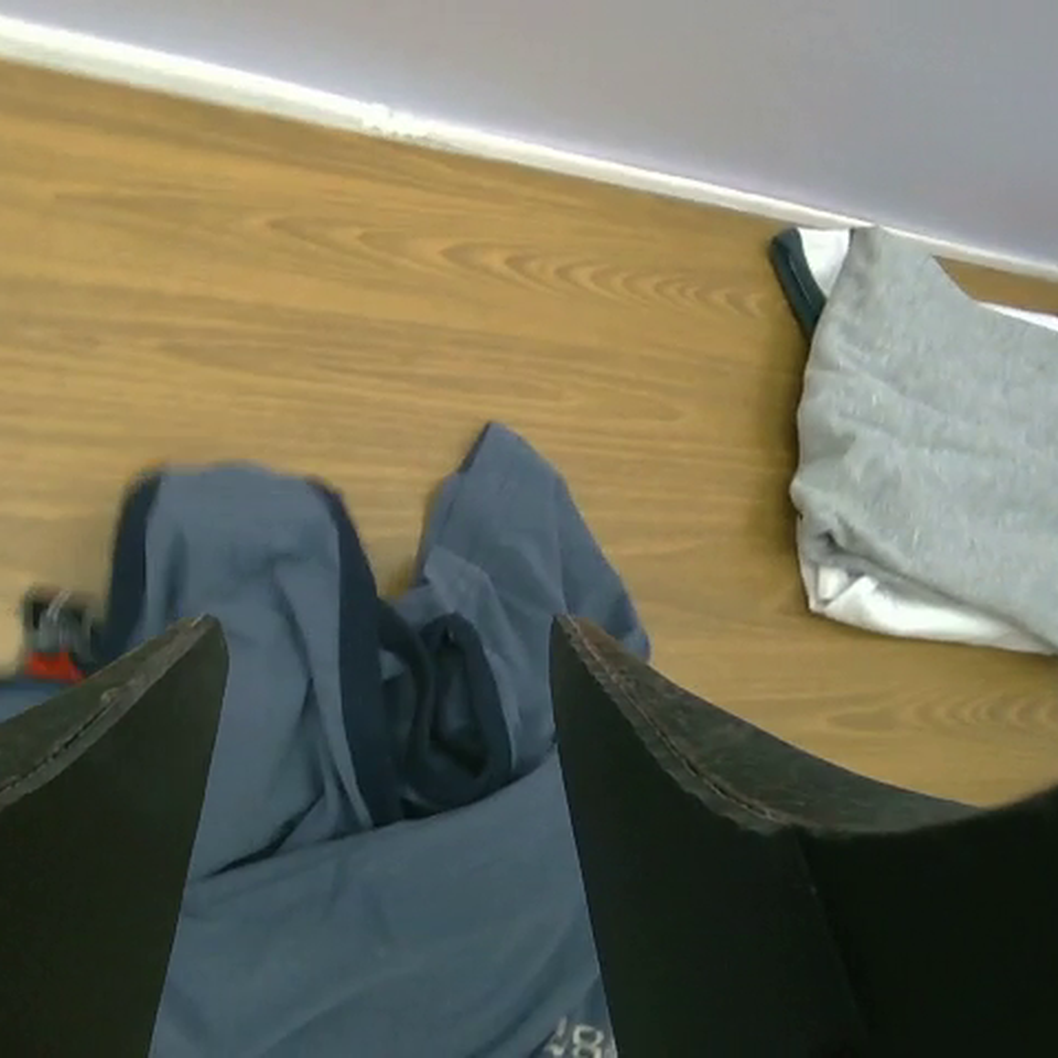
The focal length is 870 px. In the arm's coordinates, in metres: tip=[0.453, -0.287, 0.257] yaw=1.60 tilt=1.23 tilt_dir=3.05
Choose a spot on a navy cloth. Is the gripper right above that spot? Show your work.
Navy cloth: pixel (384, 898)
Spot straight below the gripper: (245, 733)
Error right in the picture ≈ 0.051 m
Error up in the picture ≈ -0.057 m
Picture right, in the arm's axes = (cos(yaw), sin(yaw)) = (cos(1.60), sin(1.60)) = (-0.029, 1.000)
Picture up, in the arm's axes = (-sin(yaw), cos(yaw)) = (-1.000, -0.029)
Move = error right × picture right + error up × picture up = 0.051 × (-0.029, 1.000) + (-0.057) × (-1.000, -0.029) = (0.056, 0.053) m
New position = tip + move = (0.453, -0.287) + (0.056, 0.053) = (0.509, -0.234) m
Distance to move = √(0.056² + 0.053²) = 0.077 m
Lined up (within 0.02 m)? 0.077 ≥ 0.02, so no
